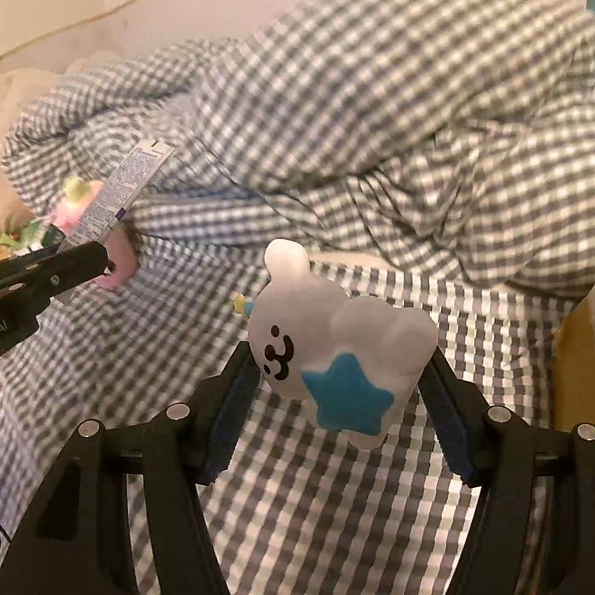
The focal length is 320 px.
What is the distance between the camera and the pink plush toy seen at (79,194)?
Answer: I'd estimate 29.9 cm.
